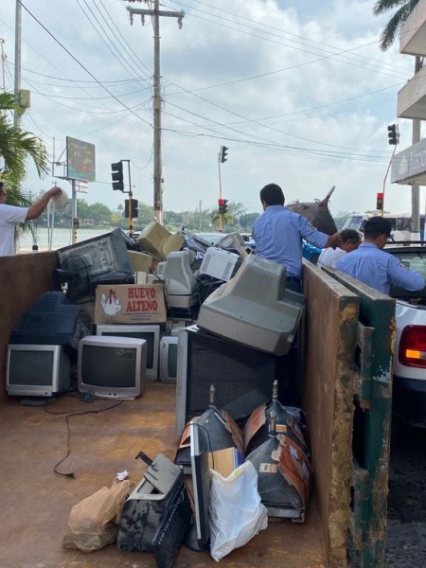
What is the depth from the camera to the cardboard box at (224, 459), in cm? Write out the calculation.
Edges: (208, 460), (244, 460)
Real size across the view ≈ 16.0 cm
Apparent size = 244 - 208 = 36 px
Focal length ≈ 560 px
Depth = focal length × real size / apparent size = 560 × 16.0 / 36 = 248.9 cm
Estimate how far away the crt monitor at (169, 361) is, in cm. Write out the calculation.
Edges: (168, 335), (167, 382)
Real size across the view ≈ 39.9 cm
Apparent size = √((168 - 167)² + (382 - 335)²) = 47 px
Depth = focal length × real size / apparent size = 560 × 39.9 / 47 = 475.4 cm
